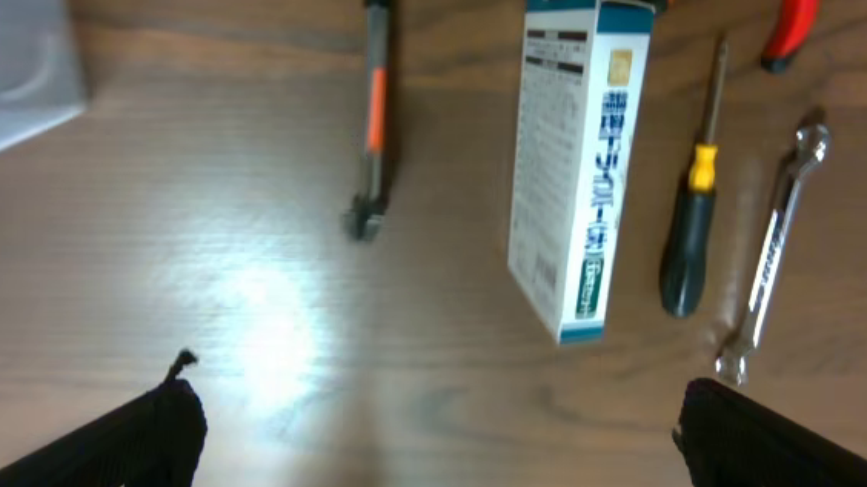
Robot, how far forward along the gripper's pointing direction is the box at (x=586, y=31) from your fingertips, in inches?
4.4 inches.
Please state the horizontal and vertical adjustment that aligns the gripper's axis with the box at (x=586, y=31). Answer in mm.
Right: 51 millimetres; up: 65 millimetres.
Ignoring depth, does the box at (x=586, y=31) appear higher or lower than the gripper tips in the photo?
Higher.
